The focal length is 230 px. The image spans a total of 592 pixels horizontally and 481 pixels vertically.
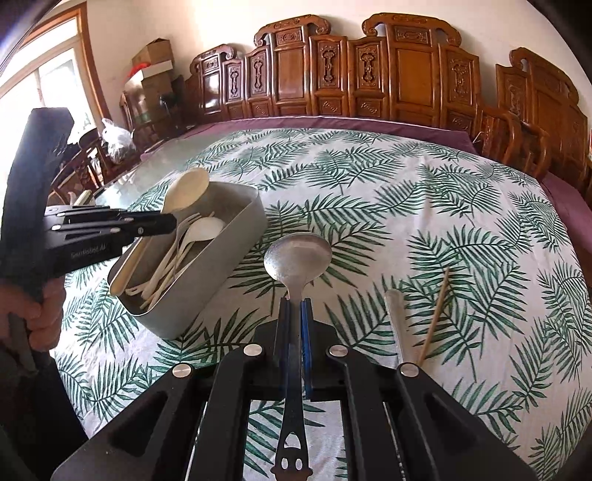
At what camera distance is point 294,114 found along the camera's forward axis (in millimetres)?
1189

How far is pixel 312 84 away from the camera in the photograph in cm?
103.1

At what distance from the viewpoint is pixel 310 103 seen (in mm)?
1102

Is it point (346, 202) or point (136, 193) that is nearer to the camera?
point (346, 202)

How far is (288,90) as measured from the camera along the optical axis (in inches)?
43.91

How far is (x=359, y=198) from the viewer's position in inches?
12.49

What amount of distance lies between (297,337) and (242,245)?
7.06 inches

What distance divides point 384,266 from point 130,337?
1.001ft

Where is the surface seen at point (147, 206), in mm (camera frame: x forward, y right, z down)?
(427, -328, -97)

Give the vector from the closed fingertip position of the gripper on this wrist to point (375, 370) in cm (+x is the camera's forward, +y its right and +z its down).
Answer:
(-5.8, 2.8, 0.7)

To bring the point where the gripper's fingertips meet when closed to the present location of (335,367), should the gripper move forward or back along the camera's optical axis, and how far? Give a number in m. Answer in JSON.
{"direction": "back", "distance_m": 0.055}

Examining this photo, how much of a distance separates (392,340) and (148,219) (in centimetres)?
22.8

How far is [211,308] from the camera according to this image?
0.736 ft

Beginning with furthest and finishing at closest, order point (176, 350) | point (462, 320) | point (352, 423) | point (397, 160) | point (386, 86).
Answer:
1. point (386, 86)
2. point (397, 160)
3. point (176, 350)
4. point (462, 320)
5. point (352, 423)

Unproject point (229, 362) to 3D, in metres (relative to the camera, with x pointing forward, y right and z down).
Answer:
(0.070, -0.023, 0.039)

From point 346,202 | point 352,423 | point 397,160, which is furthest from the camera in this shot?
point 397,160

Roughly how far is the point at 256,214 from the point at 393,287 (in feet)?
0.568

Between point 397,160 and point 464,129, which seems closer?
point 397,160

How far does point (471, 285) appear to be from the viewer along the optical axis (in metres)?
0.188

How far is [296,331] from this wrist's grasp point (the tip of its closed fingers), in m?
0.030

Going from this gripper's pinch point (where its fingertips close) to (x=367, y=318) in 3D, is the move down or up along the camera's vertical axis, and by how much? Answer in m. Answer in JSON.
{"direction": "down", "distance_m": 0.025}

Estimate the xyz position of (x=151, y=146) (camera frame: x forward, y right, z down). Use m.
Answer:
(1.394, -1.117, -0.810)

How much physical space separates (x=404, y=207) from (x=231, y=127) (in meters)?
1.270

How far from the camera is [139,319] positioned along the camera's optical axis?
16.6cm

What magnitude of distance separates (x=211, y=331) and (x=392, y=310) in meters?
0.175

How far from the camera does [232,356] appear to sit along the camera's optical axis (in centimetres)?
7.4

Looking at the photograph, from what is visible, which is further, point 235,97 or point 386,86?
point 235,97
